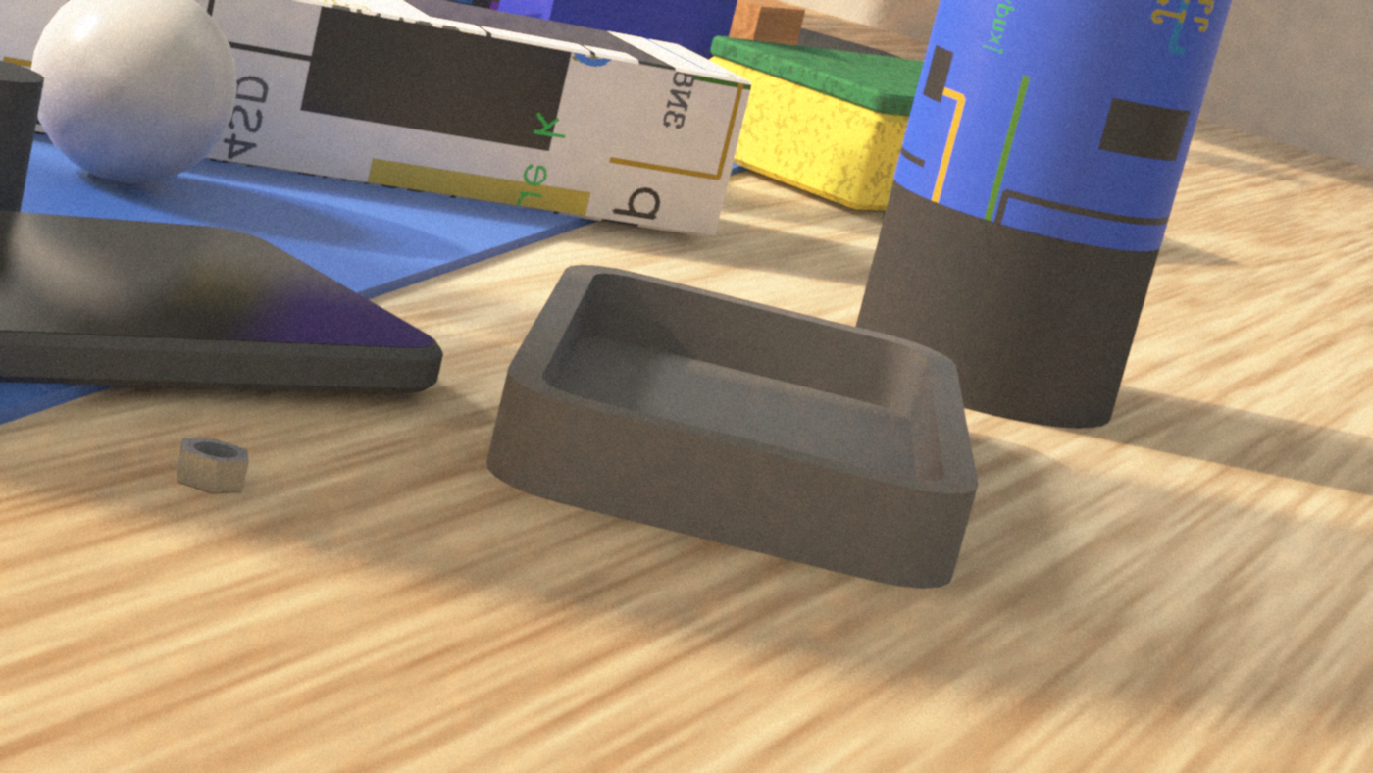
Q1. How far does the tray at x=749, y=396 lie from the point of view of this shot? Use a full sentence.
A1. Seen from the camera, the tray at x=749, y=396 lies at a depth of 50.3 cm.

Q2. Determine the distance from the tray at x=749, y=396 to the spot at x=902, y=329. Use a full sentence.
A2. The actual distance between the tray at x=749, y=396 and the spot at x=902, y=329 is close to 6.6 cm.

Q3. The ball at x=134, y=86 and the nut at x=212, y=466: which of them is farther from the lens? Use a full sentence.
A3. From the camera's viewpoint, the farther of the ball at x=134, y=86 and the nut at x=212, y=466 is the ball.

